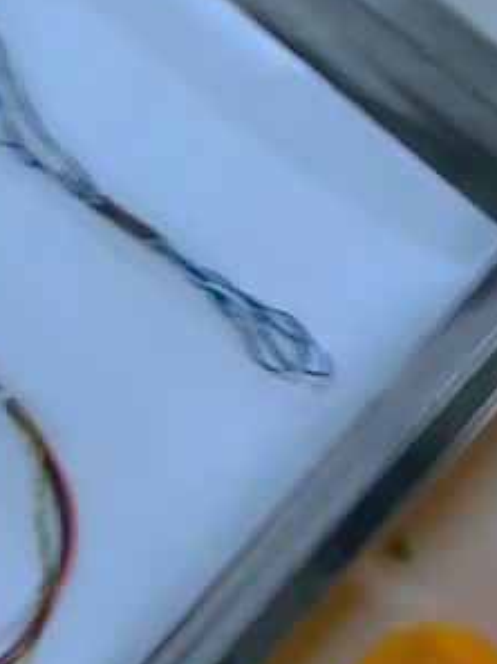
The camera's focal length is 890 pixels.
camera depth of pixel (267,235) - 24.7 centimetres.
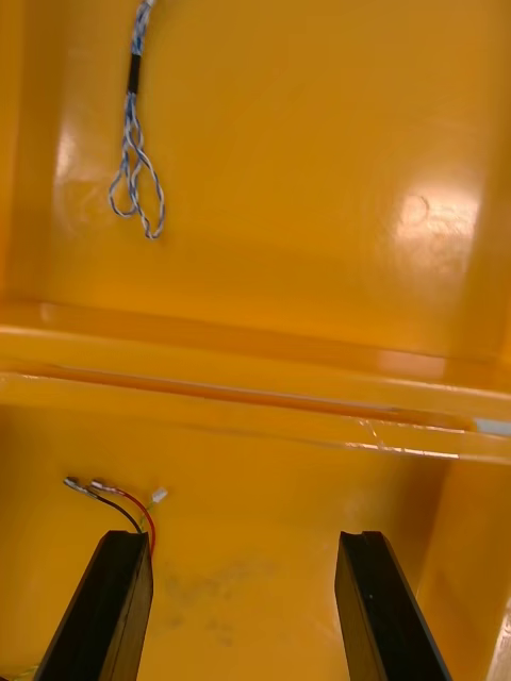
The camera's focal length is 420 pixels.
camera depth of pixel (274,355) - 20.3 centimetres.
